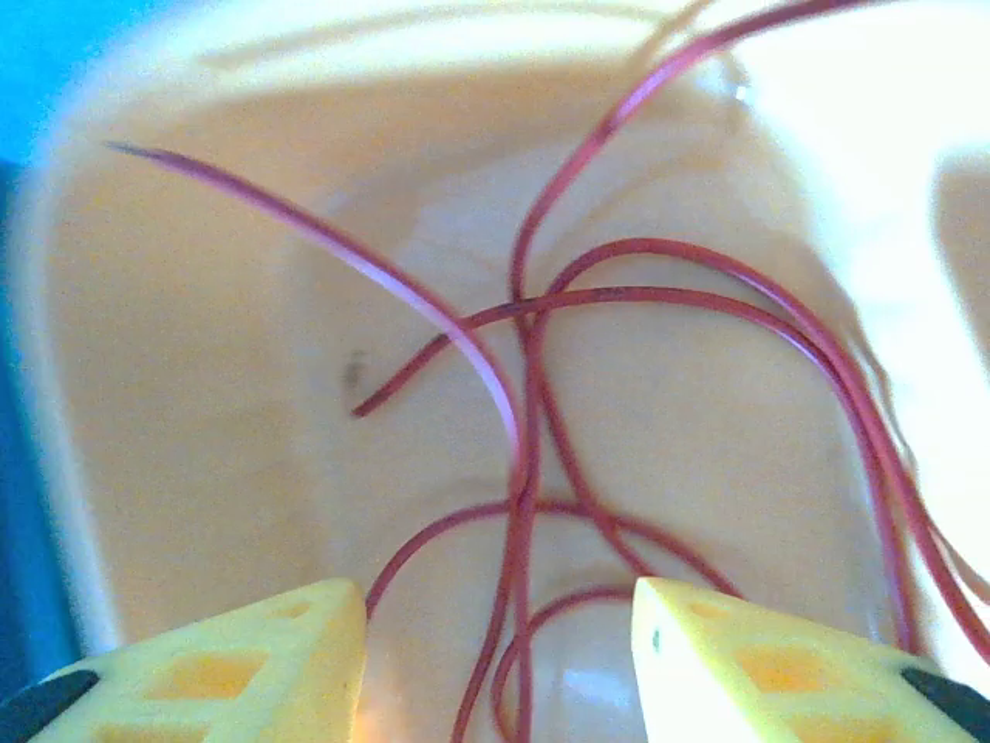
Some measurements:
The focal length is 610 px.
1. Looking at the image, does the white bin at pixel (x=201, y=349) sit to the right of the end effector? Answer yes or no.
No.
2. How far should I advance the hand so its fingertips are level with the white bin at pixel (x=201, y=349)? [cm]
5.9 centimeters or so.
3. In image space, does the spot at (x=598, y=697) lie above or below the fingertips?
The spot at (x=598, y=697) appears below the fingertips in the photo.
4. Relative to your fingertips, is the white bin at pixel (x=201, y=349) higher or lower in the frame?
The white bin at pixel (x=201, y=349) is higher in the frame.
